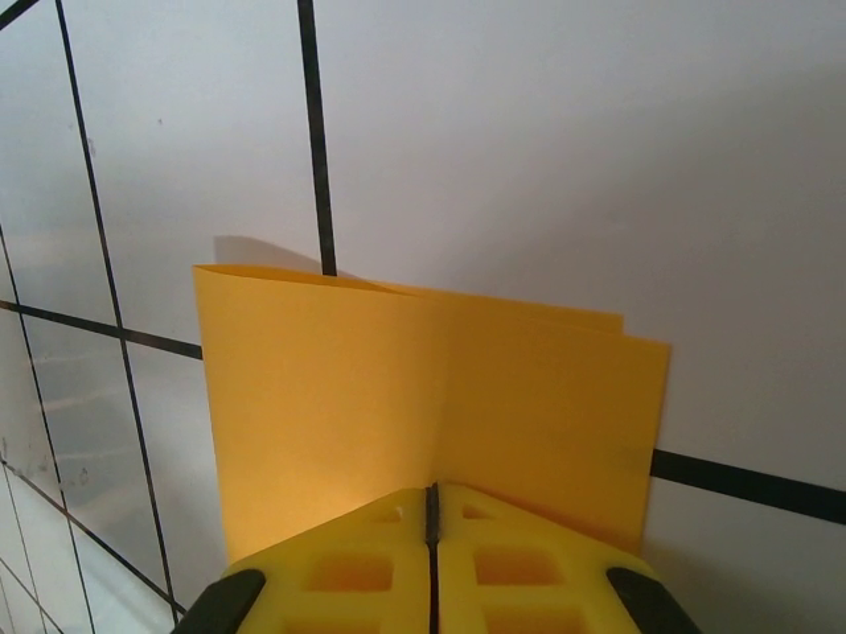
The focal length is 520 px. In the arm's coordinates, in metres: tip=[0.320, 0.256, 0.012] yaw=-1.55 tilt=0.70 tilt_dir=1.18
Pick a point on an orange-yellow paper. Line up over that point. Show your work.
Orange-yellow paper: at (357, 390)
Where the gripper would land: (441, 509)
Offset right in the picture ≈ -0.016 m
Offset up in the picture ≈ 0.021 m
Picture right, in the arm's axes = (cos(yaw), sin(yaw)) = (cos(-1.55), sin(-1.55)) = (0.021, -1.000)
Picture up, in the arm's axes = (-sin(yaw), cos(yaw)) = (1.000, 0.021)
Move = offset right × picture right + offset up × picture up = -0.016 × (0.021, -1.000) + 0.021 × (1.000, 0.021) = (0.021, 0.016) m
New position = tip + move = (0.320, 0.256) + (0.021, 0.016) = (0.341, 0.272) m
Distance to move = √(0.021² + 0.016²) = 0.026 m
Already lined up (within 0.02 m)? 0.026 ≥ 0.02, so no
